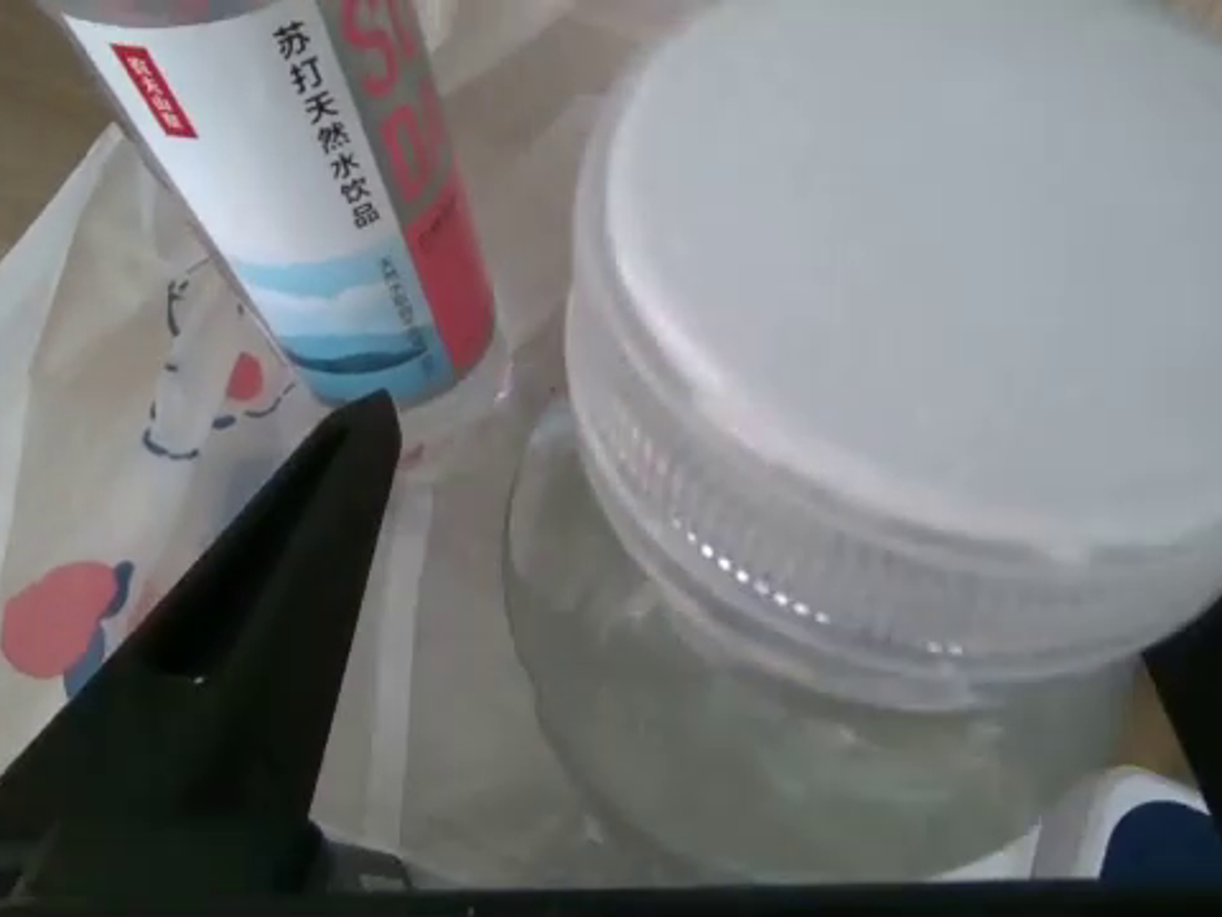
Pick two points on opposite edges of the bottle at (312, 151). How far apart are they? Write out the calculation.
Real size ≈ 5.2 cm
Opposite edges: (201, 226), (429, 73)
Apparent size = √((429 − 201)² + (226 − 73)²) = 275 px
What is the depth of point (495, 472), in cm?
23.9
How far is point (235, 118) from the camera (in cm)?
13.4
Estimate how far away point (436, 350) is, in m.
0.199
